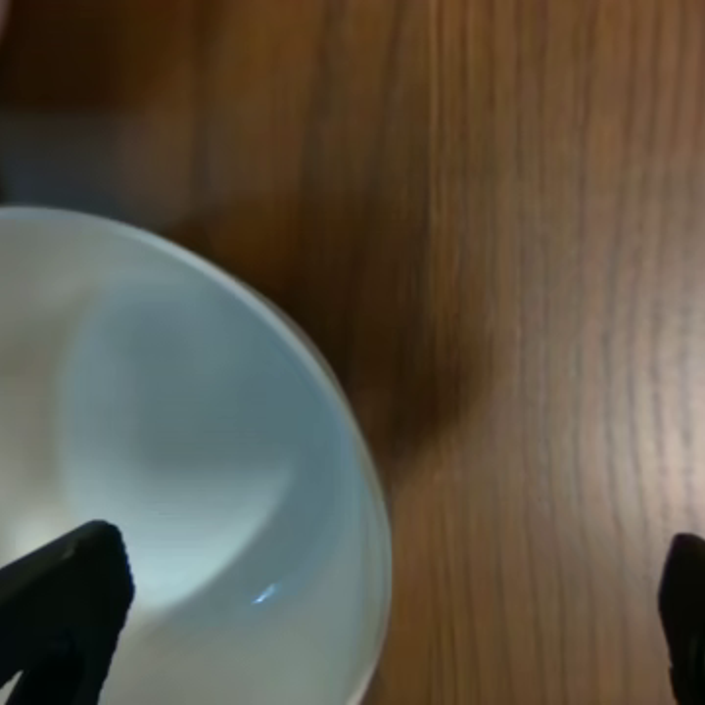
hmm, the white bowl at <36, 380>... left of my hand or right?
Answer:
Left.
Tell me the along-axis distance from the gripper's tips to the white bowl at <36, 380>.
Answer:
5.9cm.
